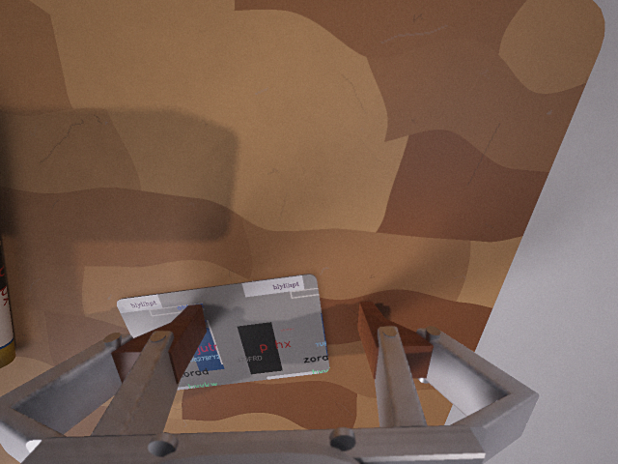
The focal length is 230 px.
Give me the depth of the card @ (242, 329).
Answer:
10.3 centimeters.
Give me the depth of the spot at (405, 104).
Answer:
7.6 centimeters.
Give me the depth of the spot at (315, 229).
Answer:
9.0 centimeters.
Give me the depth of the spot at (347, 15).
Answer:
6.9 centimeters.
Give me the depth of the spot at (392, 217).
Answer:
8.9 centimeters.
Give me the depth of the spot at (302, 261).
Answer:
9.4 centimeters.
